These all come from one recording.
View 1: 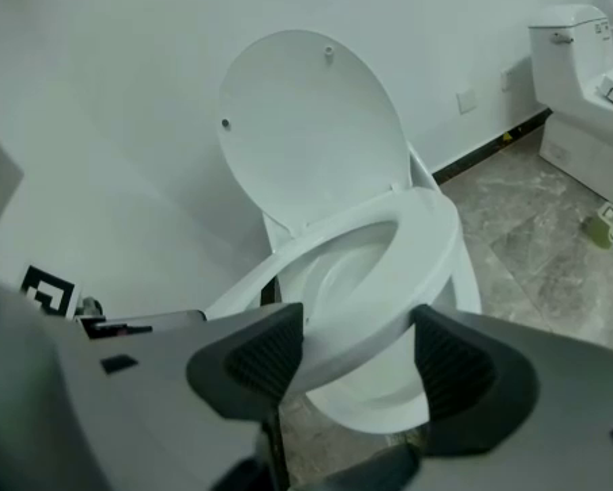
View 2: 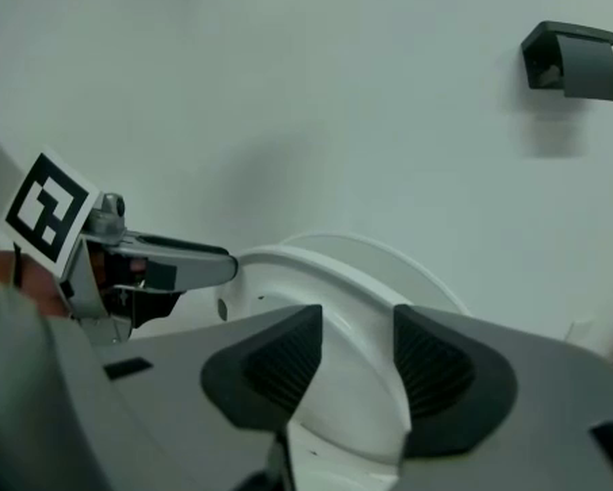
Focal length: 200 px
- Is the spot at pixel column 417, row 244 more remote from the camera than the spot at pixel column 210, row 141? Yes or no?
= No.
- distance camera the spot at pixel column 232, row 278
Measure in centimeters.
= 18
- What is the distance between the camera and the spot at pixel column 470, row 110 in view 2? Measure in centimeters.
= 25
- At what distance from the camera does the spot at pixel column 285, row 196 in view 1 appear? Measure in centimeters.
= 47
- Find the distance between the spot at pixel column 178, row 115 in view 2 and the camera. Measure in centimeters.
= 66
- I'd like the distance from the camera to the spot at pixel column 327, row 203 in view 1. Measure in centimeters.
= 46
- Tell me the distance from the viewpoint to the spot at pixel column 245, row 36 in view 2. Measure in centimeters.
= 41
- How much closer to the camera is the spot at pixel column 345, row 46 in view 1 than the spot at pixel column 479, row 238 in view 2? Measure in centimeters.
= 11
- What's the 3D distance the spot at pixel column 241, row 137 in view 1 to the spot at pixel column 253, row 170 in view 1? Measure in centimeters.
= 7
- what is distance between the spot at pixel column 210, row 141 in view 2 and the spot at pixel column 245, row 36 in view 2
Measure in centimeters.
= 35
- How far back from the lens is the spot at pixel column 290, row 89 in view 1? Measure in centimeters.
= 31
